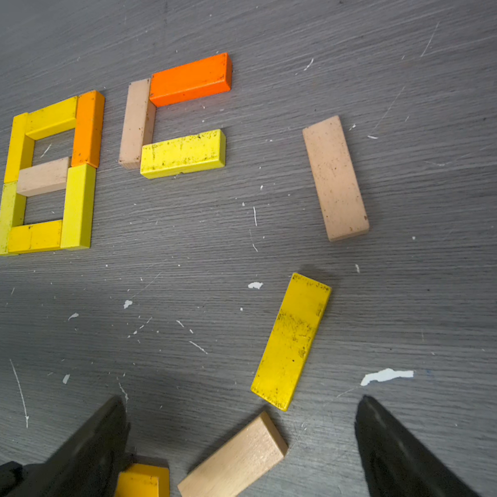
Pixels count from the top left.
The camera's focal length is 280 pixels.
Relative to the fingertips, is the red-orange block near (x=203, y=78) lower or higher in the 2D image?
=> higher
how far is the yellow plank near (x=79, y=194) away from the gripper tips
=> 31.4 cm
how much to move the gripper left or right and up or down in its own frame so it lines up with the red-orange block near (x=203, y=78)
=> left by 4.6 cm / up by 10.7 cm
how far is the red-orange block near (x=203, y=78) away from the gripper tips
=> 27.9 cm
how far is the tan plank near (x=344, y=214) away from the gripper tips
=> 15.2 cm
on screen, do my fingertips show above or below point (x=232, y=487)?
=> above
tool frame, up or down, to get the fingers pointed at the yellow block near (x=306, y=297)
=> down
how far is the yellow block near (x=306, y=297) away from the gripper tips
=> 12.2 cm
